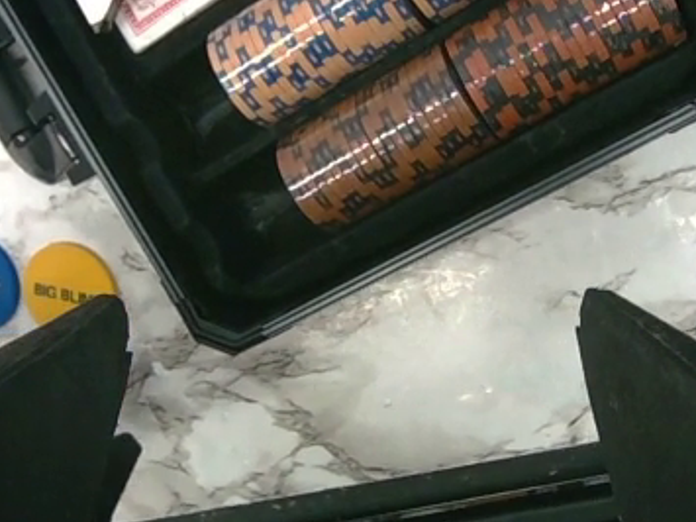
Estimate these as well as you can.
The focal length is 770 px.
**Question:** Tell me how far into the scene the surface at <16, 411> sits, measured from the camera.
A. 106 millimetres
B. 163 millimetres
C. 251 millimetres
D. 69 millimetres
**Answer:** A

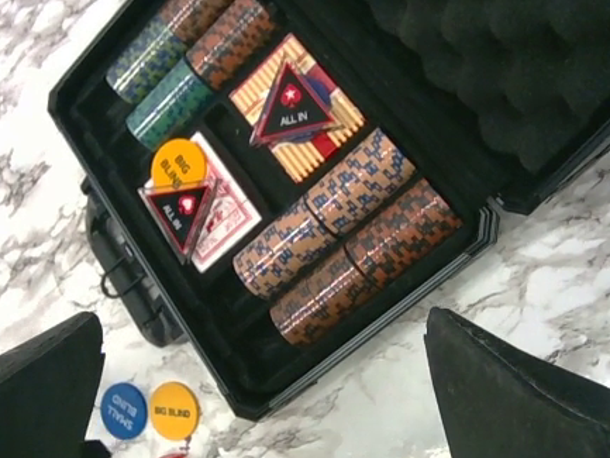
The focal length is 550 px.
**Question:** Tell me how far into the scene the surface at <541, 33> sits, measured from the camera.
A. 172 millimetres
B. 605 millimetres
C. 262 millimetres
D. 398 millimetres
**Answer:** C

